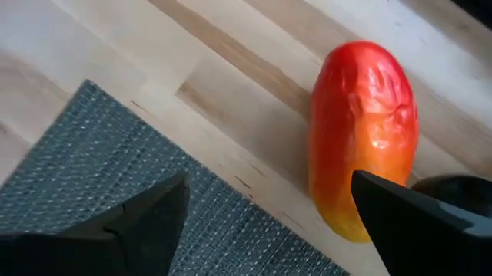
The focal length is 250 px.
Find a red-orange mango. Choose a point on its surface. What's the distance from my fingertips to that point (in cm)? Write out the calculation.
Where the fingertips would meet: pixel (275, 180), depth ≈ 10.9 cm
Red-orange mango: pixel (365, 131), depth ≈ 12.5 cm
Ahead = object depth - fingertip depth = 12.5 - 10.9 = 1.6 cm
Right of the fingertips ≈ 4.7 cm
Down from the fingertips ≈ -2.2 cm
Total distance = √(ahead² + right² + down²) = √(1.6² + 4.7² + (-2.2)²) = 5.4 cm
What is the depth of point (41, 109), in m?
0.177
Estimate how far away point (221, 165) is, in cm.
17.8
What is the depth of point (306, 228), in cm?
17.8
